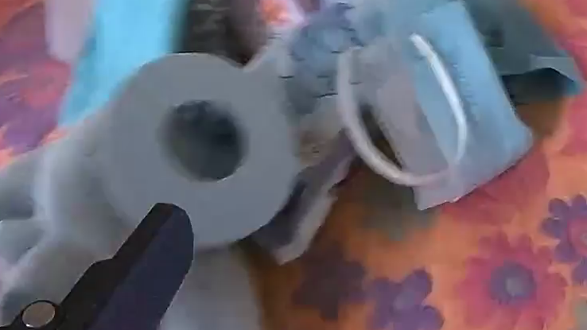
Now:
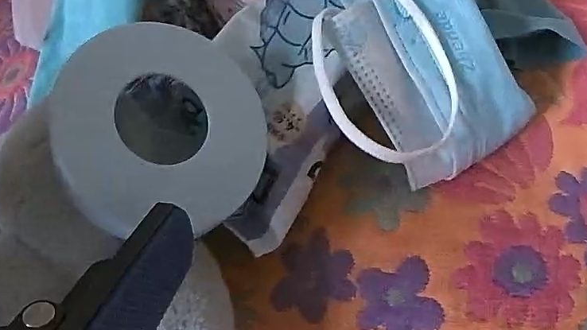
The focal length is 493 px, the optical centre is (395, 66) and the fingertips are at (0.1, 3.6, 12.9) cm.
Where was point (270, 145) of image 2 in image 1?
[297, 166]
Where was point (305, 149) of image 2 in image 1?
[327, 171]
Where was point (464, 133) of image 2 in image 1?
[468, 161]
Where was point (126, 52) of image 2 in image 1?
[174, 80]
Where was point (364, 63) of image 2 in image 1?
[383, 96]
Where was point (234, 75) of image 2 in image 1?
[267, 103]
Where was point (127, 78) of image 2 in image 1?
[175, 103]
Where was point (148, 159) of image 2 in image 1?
[193, 174]
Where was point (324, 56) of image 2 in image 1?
[347, 88]
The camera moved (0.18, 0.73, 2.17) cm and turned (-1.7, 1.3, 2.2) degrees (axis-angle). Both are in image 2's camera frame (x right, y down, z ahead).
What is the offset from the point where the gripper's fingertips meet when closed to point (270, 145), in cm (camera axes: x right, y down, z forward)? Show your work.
Same point in image 1: (297, 166)
Lens distortion: small
Corrected for the turn = (297, 166) rotated by (1.7, -1.3, -2.2) degrees = (290, 155)
Shift in x = 290 - 270 = 20 px
Pixels from centre = 290 - 395 = -105 px
Depth = (focal length · move right - pixels from centre · move ahead) / shift = (493 · 0.18 - (-105) · 2.17) / 20 = (88.74 - (-227.85)) / 20 = 316.59 / 20 = 15.8 cm
Right of the camera = (x - centre x) · depth / focal length = (270 - 395) · 15.8 / 493 = -4.0 cm
Down from the camera = (y - centre y) · depth / focal length = (145 - 66) · 15.8 / 493 = 2.5 cm
Offset = (right, down, depth) - fingertips = (-4.0, 2.5, 15.8) - (0.1, 3.6, 12.9) = (-4.1, -1.1, 2.9) cm
Is that point where the fingertips would close? no
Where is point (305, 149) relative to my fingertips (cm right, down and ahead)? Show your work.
Same point in image 1: (327, 171)
Lens distortion: small
Corrected for the turn = (327, 171) rotated by (1.7, -1.3, -2.2) degrees = (320, 159)
Shift in x = 320 - 305 = 15 px
Pixels from centre = 320 - 395 = -75 px
Depth = (focal length · move right - pixels from centre · move ahead) / shift = (493 · 0.18 - (-75) · 2.17) / 15 = (88.74 - (-162.75)) / 15 = 251.49 / 15 = 16.8 cm
Right of the camera = (x - centre x) · depth / focal length = (305 - 395) · 16.8 / 493 = -3.1 cm
Down from the camera = (y - centre y) · depth / focal length = (149 - 66) · 16.8 / 493 = 2.8 cm
Offset = (right, down, depth) - fingertips = (-3.1, 2.8, 16.8) - (0.1, 3.6, 12.9) = (-3.2, -0.8, 3.9) cm
Is that point where the fingertips would close? no
